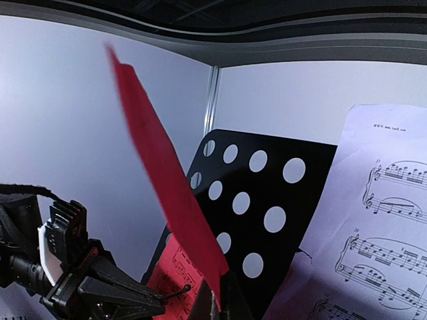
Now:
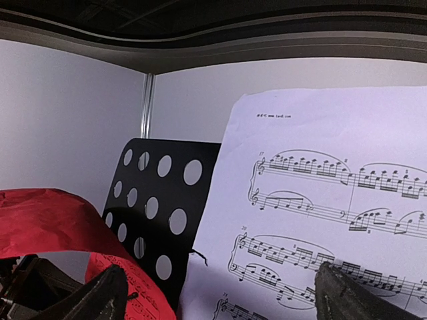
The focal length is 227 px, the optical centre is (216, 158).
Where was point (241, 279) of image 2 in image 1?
[347, 280]
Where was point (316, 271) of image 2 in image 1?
[418, 273]
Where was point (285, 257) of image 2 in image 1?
[393, 259]
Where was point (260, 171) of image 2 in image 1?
[376, 178]
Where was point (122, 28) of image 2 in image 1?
[179, 20]
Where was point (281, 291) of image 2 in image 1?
[384, 292]
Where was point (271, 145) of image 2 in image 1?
[387, 154]
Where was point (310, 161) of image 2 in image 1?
[422, 173]
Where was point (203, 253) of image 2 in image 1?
[310, 252]
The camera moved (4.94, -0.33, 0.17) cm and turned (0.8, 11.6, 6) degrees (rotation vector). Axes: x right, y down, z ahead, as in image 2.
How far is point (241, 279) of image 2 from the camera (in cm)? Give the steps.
In image 1: (347, 280)
Lens distortion: too large to triangulate
Depth ≈ 12.1 cm
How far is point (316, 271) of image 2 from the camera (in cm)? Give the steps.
In image 1: (418, 273)
Lens distortion: too large to triangulate
Depth ≈ 9.6 cm
